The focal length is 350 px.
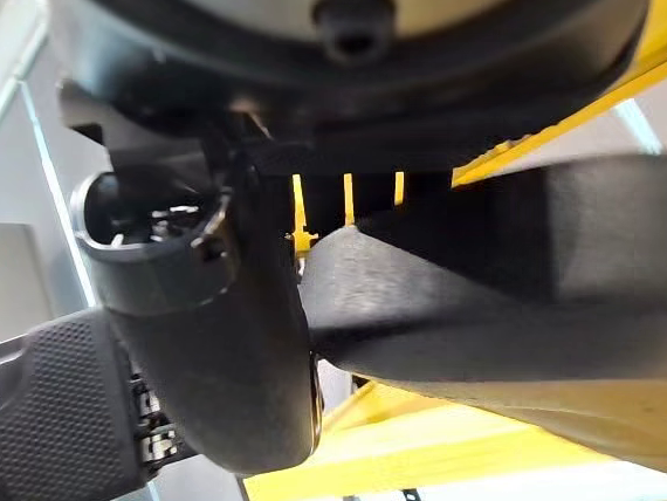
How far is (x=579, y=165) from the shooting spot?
0.205 ft

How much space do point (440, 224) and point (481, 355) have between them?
28mm

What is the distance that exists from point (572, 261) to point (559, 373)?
0.021 meters

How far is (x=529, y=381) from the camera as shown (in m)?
0.066

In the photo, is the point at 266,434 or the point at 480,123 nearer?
the point at 480,123

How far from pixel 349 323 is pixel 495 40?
0.192 feet

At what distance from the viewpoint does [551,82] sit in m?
0.051

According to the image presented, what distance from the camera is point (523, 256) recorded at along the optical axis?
0.062 metres

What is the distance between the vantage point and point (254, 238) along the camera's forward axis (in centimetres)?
6.1

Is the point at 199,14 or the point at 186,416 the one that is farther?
the point at 186,416

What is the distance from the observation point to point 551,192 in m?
0.064

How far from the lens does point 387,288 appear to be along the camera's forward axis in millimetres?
79

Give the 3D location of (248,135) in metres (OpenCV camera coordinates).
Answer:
(-0.014, -0.019, 0.060)

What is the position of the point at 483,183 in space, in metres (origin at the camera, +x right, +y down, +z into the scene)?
(0.031, -0.014, 0.074)

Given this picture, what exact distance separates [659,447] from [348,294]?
0.107m

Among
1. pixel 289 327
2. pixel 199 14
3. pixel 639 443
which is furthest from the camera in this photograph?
pixel 639 443

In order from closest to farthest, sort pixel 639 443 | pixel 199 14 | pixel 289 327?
pixel 199 14 < pixel 289 327 < pixel 639 443

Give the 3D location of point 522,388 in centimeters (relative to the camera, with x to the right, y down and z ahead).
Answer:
(3.7, 2.7, 6.9)

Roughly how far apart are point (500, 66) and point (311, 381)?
77 millimetres

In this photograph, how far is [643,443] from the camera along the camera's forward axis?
101 mm

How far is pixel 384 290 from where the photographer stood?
0.079 m

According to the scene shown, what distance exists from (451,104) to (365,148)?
17 mm
